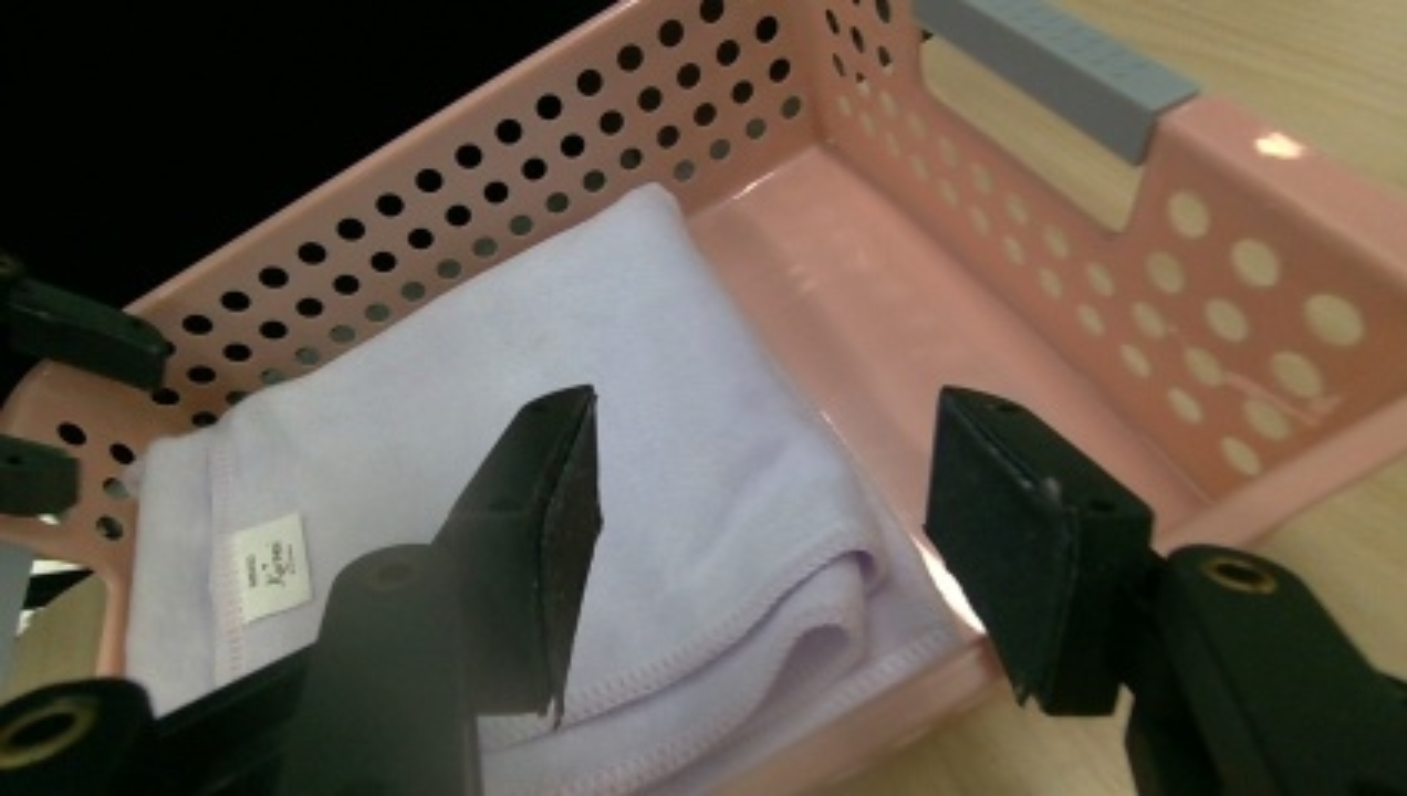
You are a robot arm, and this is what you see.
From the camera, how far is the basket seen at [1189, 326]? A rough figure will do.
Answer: about 147 millimeters
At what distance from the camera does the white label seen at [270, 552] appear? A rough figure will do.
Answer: about 203 millimeters
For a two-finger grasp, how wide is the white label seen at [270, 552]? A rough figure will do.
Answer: about 19 millimeters
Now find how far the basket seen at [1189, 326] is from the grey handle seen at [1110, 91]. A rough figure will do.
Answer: about 50 millimeters
